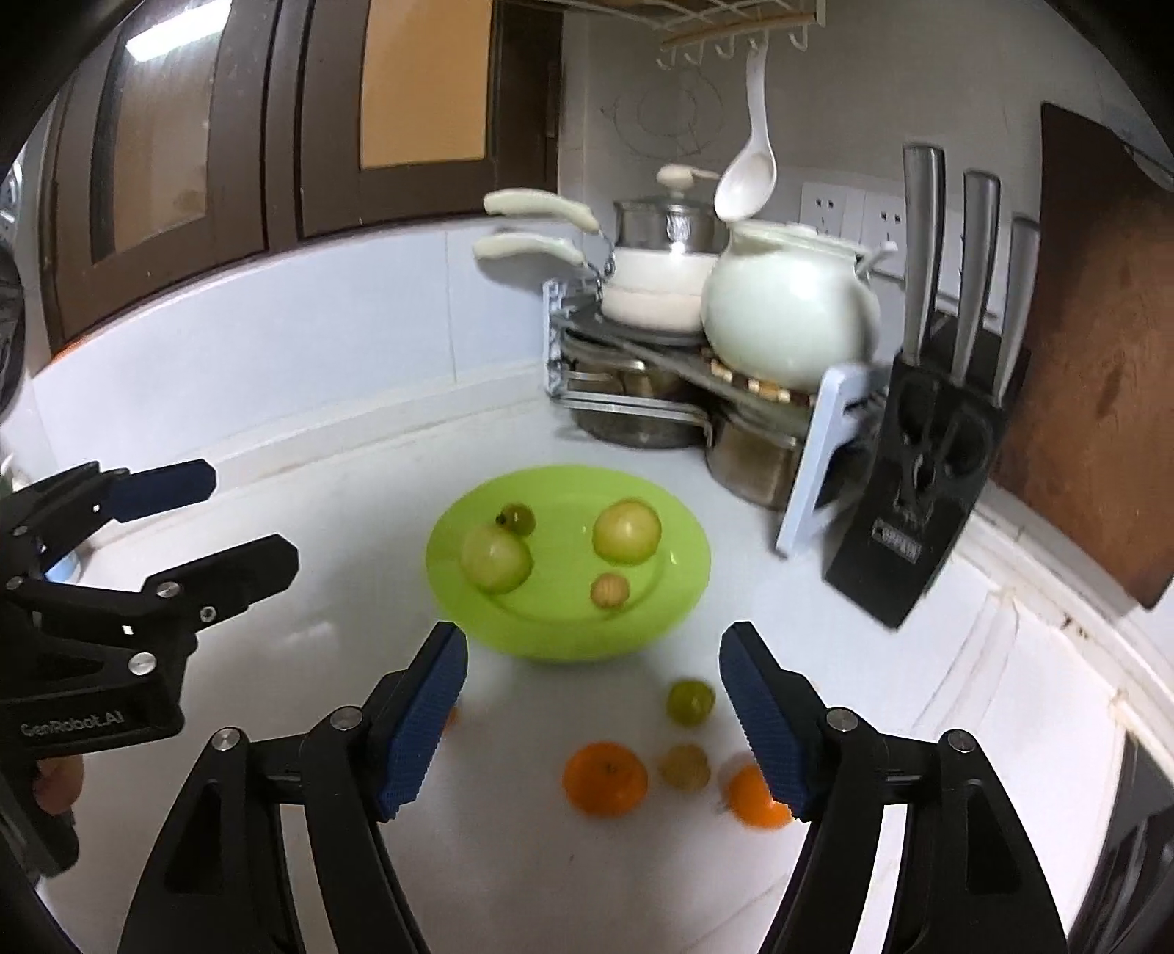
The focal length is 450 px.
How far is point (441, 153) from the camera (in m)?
0.436
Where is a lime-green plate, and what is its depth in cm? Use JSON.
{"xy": [548, 617], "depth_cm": 30.6}
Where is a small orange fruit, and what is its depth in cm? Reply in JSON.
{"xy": [605, 780], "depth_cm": 18.7}
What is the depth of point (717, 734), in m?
0.239
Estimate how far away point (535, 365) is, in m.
0.600
